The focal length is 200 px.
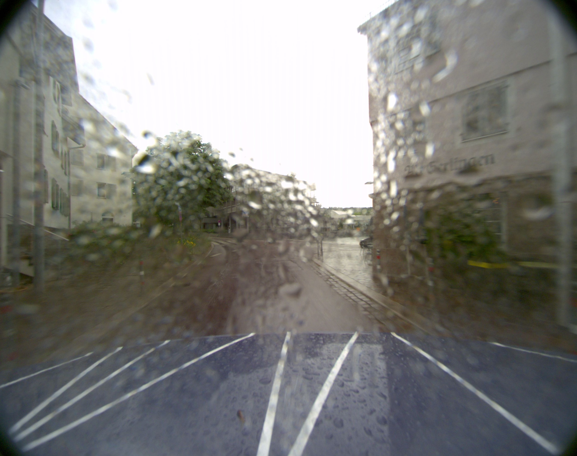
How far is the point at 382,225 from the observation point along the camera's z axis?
6456mm

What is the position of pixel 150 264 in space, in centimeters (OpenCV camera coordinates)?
(-661, 161, 962)

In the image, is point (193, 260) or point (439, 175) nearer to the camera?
point (439, 175)

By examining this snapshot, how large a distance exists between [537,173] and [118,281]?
458 inches

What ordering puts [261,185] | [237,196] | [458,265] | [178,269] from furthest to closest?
1. [261,185]
2. [237,196]
3. [178,269]
4. [458,265]

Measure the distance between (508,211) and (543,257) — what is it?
3.81 ft

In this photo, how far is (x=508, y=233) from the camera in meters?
4.85

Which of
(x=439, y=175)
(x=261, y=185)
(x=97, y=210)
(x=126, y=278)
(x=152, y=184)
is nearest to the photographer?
(x=439, y=175)

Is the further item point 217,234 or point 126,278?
point 217,234

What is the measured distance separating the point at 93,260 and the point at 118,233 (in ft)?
17.3

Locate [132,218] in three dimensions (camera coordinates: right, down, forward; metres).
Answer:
(-18.05, -1.36, 23.33)

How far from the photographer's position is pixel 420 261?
19.1 ft

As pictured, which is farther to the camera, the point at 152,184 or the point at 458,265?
the point at 152,184

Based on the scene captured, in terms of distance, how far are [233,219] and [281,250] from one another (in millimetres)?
40226

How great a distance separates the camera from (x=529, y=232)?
4.53m

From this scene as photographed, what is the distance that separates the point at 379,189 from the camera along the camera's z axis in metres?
6.58

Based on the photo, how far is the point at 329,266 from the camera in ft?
28.1

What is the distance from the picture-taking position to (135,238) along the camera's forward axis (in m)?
12.1

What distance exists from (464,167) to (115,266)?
1220 centimetres

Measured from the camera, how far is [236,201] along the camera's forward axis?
44208 mm

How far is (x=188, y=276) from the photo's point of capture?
25.5 feet

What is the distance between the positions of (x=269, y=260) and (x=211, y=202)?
7563 millimetres

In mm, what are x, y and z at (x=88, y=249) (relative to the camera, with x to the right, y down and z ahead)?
(-7498, 730, 7549)
